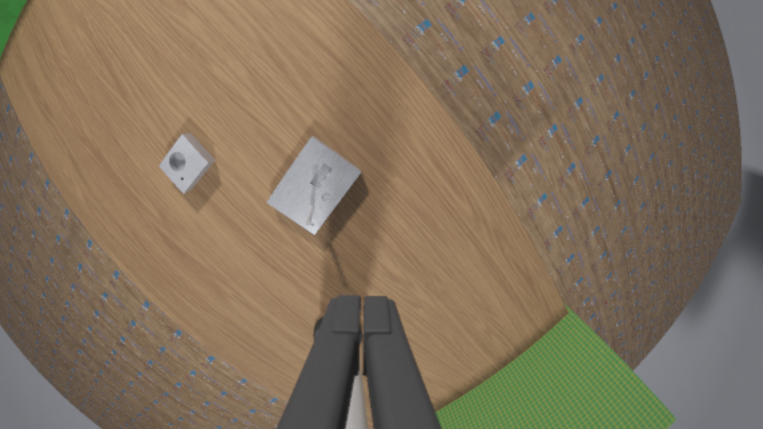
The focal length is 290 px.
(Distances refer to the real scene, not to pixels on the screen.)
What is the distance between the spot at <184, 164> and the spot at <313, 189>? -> 209 mm.
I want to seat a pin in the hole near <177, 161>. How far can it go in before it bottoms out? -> 17 mm.
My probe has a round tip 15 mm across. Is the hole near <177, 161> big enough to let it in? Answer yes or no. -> Yes.
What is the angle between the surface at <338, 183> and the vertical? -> 90°.
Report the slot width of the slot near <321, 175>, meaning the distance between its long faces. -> 14 mm.
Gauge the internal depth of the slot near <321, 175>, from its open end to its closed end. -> 8 mm.
